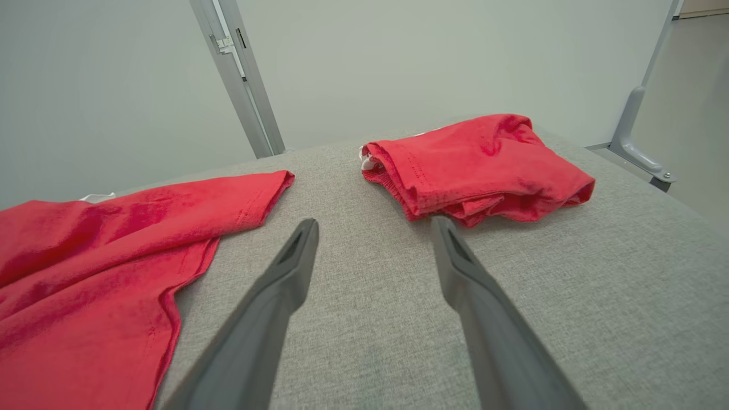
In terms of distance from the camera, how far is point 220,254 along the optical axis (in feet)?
0.74

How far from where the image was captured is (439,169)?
0.683ft

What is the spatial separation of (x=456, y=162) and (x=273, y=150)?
0.56 m

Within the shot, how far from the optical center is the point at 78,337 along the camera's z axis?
176 mm

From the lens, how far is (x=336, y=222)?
0.24 m

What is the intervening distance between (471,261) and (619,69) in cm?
96.1

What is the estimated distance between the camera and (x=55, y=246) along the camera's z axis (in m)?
0.23

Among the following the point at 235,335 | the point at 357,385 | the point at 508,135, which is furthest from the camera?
the point at 508,135

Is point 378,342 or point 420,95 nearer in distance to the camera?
point 378,342

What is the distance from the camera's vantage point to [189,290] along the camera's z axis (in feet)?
0.66

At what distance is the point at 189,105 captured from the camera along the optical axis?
58.0cm

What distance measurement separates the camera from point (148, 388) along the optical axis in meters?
0.15

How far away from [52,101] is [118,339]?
0.65 meters

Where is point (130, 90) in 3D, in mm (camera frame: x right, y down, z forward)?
(-465, -227, 542)

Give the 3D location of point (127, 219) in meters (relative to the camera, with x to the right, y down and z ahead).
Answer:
(-0.217, 0.015, 0.253)

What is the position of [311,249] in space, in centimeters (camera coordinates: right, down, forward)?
(-1.8, 1.6, 9.7)

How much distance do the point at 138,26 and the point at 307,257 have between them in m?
0.65

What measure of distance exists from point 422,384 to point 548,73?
0.80 meters

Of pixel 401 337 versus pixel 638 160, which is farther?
pixel 638 160

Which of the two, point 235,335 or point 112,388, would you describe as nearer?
point 235,335

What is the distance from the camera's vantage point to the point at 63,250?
22.9 cm

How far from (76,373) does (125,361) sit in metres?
0.03

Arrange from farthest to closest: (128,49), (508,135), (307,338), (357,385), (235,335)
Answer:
(128,49) > (508,135) > (307,338) > (357,385) > (235,335)
